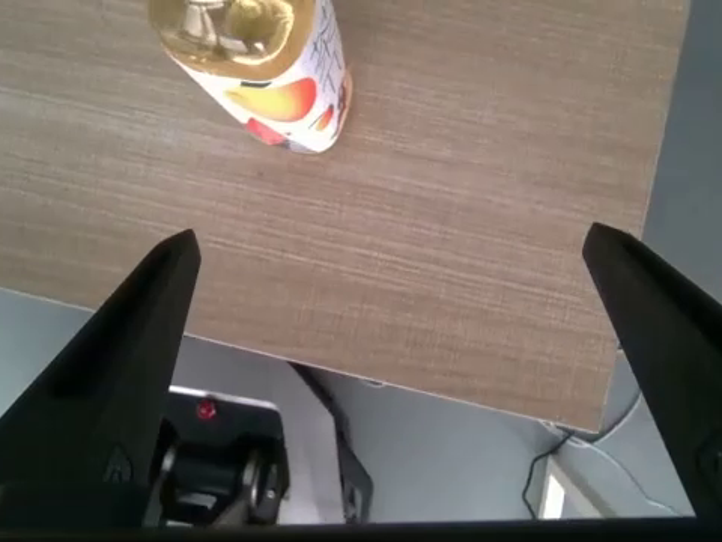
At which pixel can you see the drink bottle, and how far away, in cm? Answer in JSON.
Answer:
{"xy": [269, 68], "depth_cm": 19.4}

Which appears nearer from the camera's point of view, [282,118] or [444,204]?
[282,118]

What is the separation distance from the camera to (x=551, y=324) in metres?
0.304

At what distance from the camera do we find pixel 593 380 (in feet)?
0.986

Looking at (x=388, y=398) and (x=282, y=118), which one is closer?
(x=282, y=118)

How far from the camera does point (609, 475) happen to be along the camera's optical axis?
101.8 centimetres

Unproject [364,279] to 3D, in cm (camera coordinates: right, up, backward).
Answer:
(0.2, -0.5, -30.7)

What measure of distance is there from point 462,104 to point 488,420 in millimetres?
835

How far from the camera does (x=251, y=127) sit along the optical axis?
0.264 metres

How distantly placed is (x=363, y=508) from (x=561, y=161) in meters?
0.831

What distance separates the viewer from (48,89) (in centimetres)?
32.6

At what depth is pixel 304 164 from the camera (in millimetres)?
313

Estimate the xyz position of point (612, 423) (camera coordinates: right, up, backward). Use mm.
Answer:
(522, -317, -1017)

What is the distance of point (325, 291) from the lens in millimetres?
308

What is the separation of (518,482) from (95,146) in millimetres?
975

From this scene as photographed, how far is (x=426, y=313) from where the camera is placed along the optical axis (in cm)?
30.6

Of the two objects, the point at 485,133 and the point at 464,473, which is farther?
the point at 464,473

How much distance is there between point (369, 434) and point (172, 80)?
0.844 m
